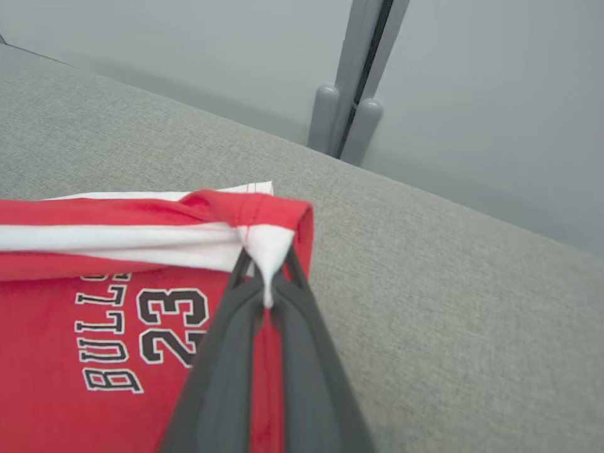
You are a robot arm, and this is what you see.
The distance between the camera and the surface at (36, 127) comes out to 0.248m.
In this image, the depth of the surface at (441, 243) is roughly 0.249m.
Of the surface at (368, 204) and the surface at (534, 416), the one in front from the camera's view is the surface at (534, 416).
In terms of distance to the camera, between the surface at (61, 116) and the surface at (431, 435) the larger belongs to the surface at (61, 116).
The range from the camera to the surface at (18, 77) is 0.283m.
